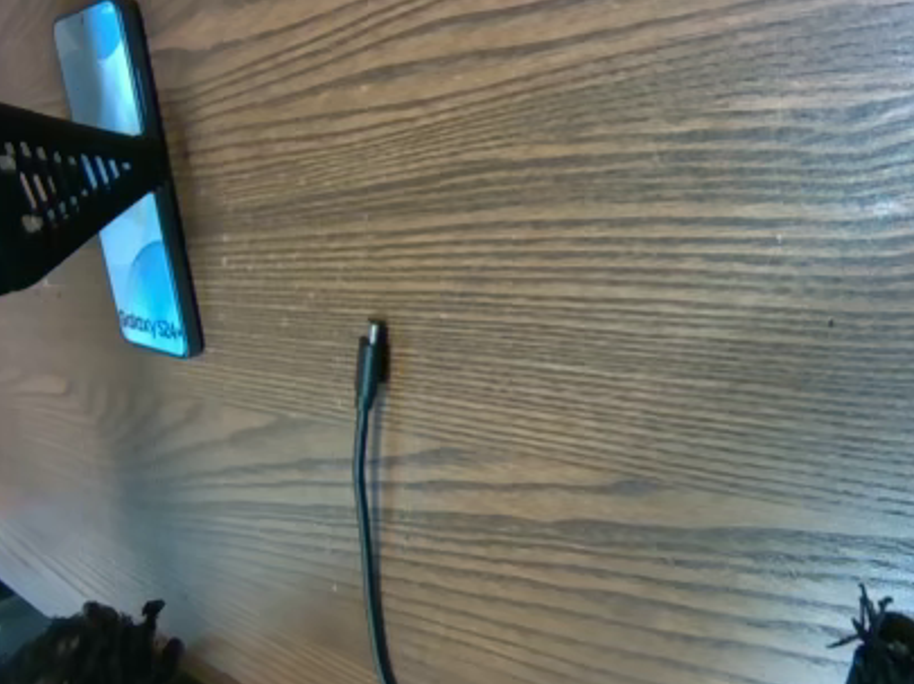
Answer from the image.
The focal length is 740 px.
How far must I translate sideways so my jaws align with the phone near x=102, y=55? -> 18.1 centimetres to the left
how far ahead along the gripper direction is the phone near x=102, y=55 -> 28.1 centimetres
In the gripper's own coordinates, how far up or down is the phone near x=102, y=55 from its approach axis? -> 6.9 centimetres up
